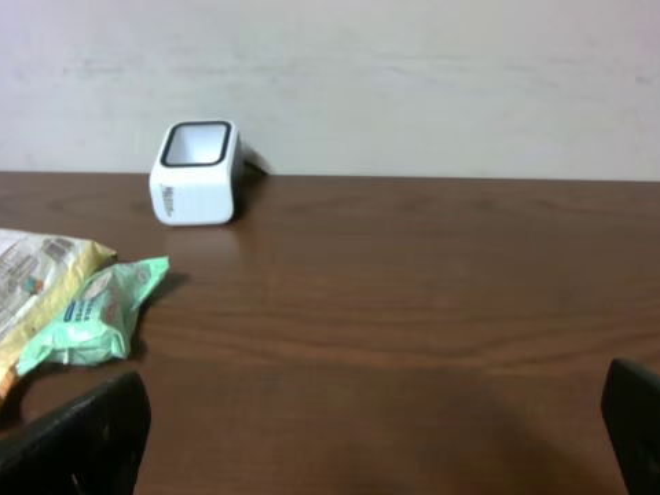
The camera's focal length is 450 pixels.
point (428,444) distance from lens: 260 mm
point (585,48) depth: 483 mm
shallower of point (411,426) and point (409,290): point (411,426)
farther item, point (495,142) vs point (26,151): point (26,151)
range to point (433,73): 526 mm
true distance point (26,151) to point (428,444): 689 mm
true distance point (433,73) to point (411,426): 415 mm
